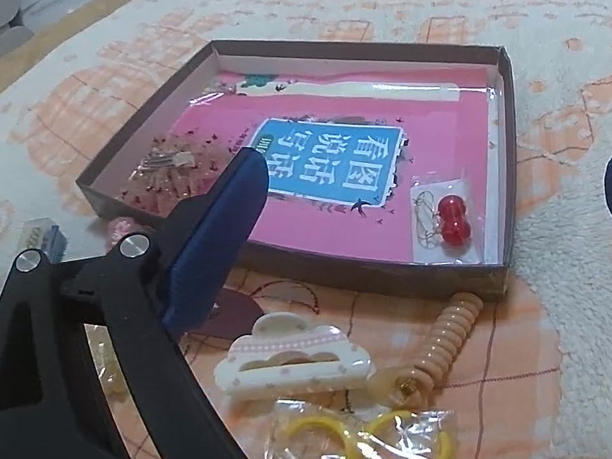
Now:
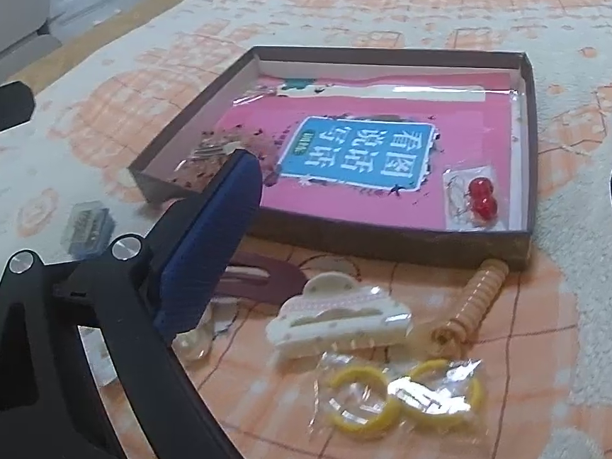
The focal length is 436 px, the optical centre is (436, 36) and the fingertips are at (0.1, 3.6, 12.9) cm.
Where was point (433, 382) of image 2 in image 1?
[397, 434]
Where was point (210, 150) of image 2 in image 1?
[160, 160]
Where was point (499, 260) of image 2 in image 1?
[472, 294]
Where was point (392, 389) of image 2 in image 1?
[351, 443]
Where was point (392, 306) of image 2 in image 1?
[349, 350]
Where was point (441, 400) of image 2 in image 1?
[405, 457]
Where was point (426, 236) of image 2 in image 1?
[390, 268]
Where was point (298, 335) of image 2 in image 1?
[248, 381]
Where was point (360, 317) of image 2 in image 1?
[315, 363]
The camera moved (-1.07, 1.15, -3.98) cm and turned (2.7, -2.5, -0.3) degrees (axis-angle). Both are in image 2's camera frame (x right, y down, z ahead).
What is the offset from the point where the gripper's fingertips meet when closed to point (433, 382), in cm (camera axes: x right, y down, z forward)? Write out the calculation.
In image 1: (397, 434)
Lens distortion: too large to triangulate
Depth by eye: about 15.9 cm
Right of the camera: about -0.2 cm
Down from the camera: about 16.5 cm
From the fingertips = (right, down, depth) - fingertips = (-0.2, 16.5, 15.9) - (0.1, 3.6, 12.9) = (-0.3, 12.9, 3.0) cm
Between the fingers? no
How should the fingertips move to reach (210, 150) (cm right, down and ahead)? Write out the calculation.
In image 1: (160, 160)
Lens distortion: too large to triangulate
Depth by eye: about 30.3 cm
Right of the camera: about -17.9 cm
Down from the camera: about 9.0 cm
From the fingertips = (right, down, depth) - fingertips = (-17.9, 9.0, 30.3) - (0.1, 3.6, 12.9) = (-18.0, 5.4, 17.4) cm
Between the fingers? no
